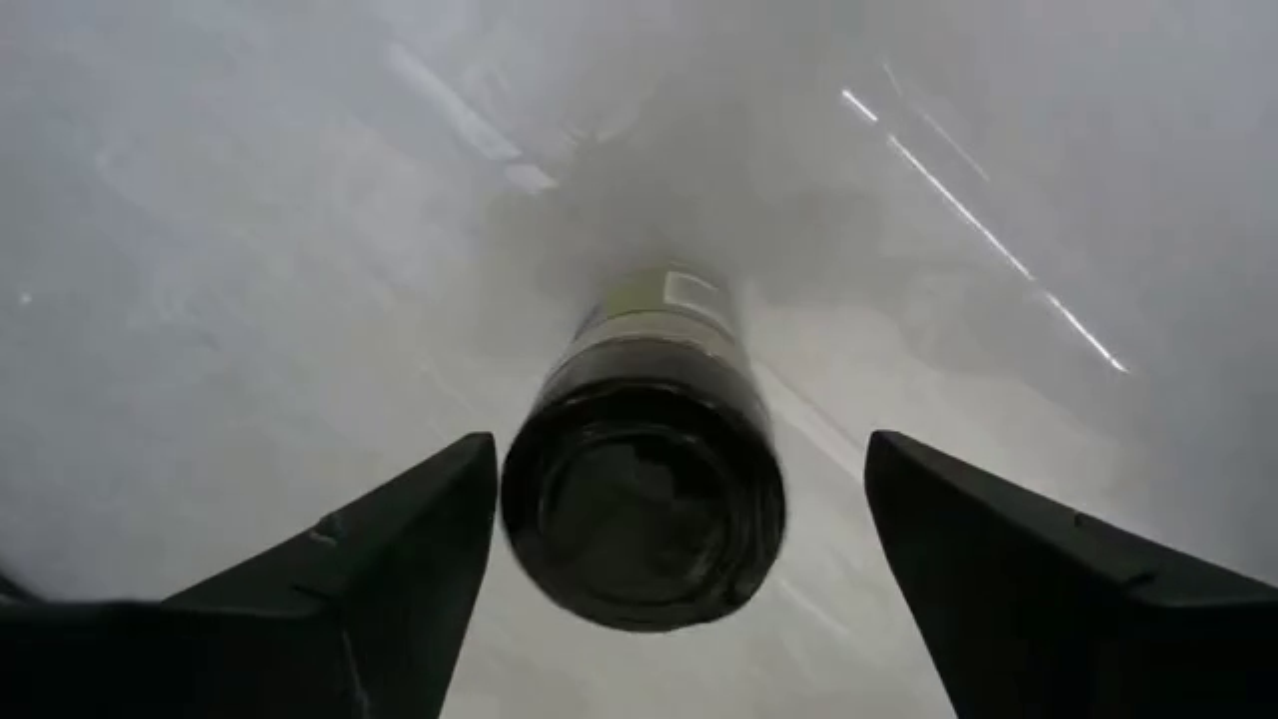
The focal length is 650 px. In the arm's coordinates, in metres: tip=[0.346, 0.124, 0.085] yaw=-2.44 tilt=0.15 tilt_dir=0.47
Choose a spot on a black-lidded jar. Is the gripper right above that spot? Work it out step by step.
Black-lidded jar: pixel (641, 472)
Where the gripper would land: (700, 468)
Gap right in the image ~ -0.008 m
Gap up in the image ~ 0.006 m
Image right, in the arm's axes = (cos(yaw), sin(yaw)) = (cos(-2.44), sin(-2.44)) = (-0.764, -0.645)
Image up, in the arm's axes = (-sin(yaw), cos(yaw)) = (0.645, -0.764)
Move = gap right * image right + gap up * image up = -0.008 * (-0.764, -0.645) + 0.006 * (0.645, -0.764) = (0.010, 0.001) m
New position = tip + move = (0.346, 0.124) + (0.010, 0.001) = (0.356, 0.125) m
Distance to move = sqrt(0.010**2 + 0.001**2) = 0.010 m
Lined up (within 0.02 m)? 0.010 < 0.02, so yes
